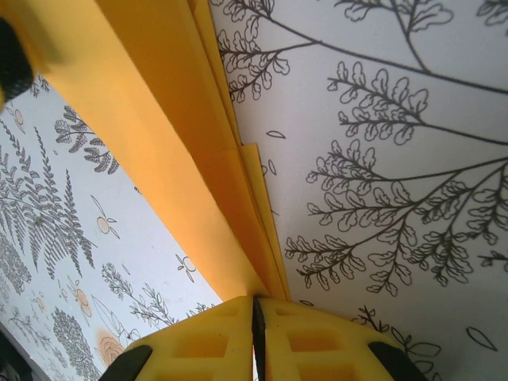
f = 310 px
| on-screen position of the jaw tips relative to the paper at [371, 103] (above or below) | below |
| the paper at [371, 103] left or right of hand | right |
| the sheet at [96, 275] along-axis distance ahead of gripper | 2 inches |
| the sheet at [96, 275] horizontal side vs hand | left |
